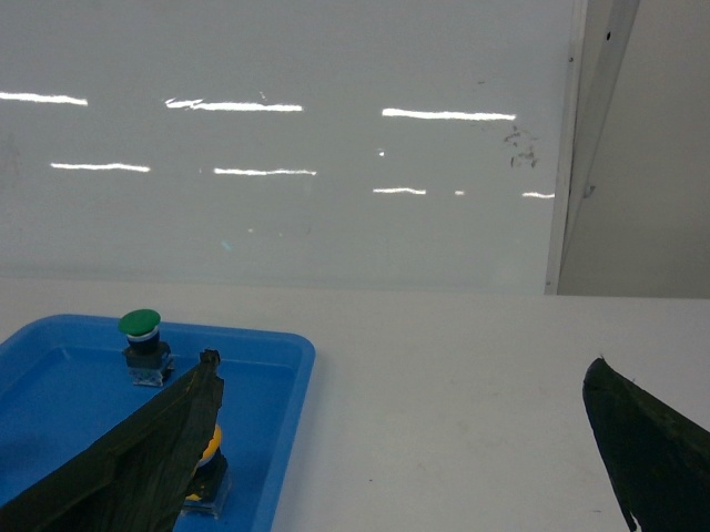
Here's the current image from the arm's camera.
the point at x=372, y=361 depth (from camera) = 19.8 inches
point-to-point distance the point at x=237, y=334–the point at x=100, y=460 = 16.9 inches
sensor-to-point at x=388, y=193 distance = 24.5 inches
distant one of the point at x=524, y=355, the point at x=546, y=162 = the point at x=546, y=162
